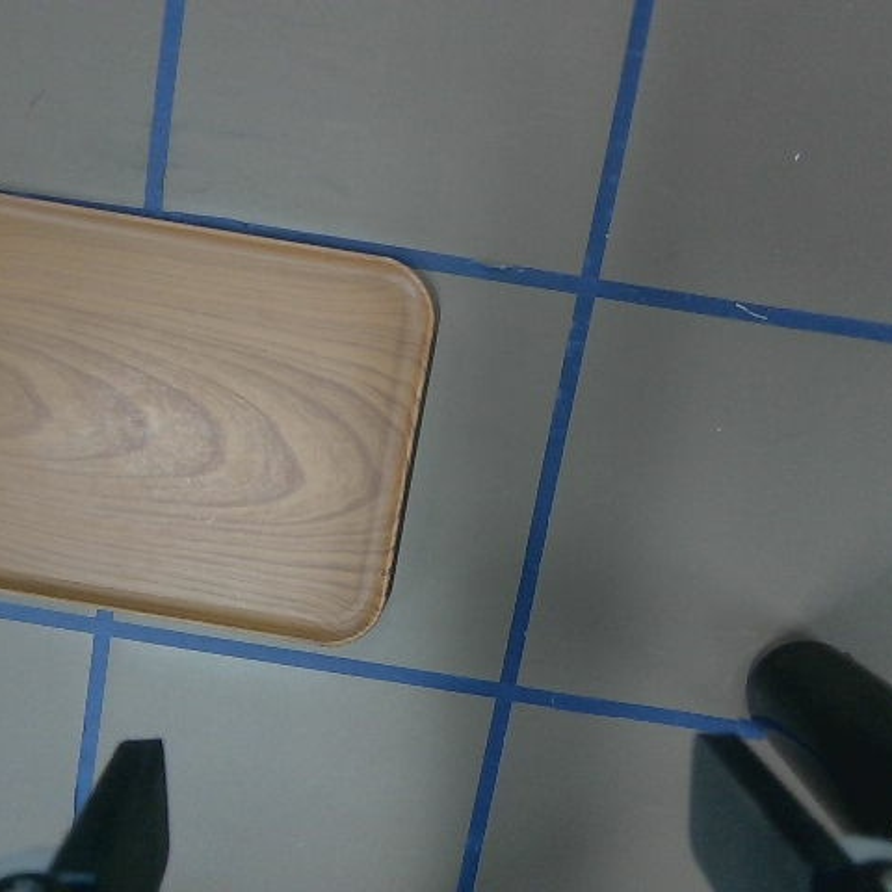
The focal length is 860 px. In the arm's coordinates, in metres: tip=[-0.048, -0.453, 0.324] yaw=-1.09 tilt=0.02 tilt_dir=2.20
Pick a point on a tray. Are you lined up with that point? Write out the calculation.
Tray: pixel (145, 407)
Going straight down, the gripper lands at: (395, 480)
Offset right in the picture: about -0.142 m
Offset up in the picture: about 0.045 m
Picture right, in the arm's axes = (cos(yaw), sin(yaw)) = (cos(-1.09), sin(-1.09)) = (0.462, -0.887)
Picture up, in the arm's axes = (-sin(yaw), cos(yaw)) = (0.887, 0.462)
Move = offset right * picture right + offset up * picture up = -0.142 * (0.462, -0.887) + 0.045 * (0.887, 0.462) = (-0.026, 0.147) m
Target = tip + move = (-0.048, -0.453) + (-0.026, 0.147) = (-0.074, -0.306) m
Distance to move = sqrt((-0.026)^2 + 0.147^2) = 0.149 m
Lined up (within 0.02 m)? 0.149 >= 0.02, so no
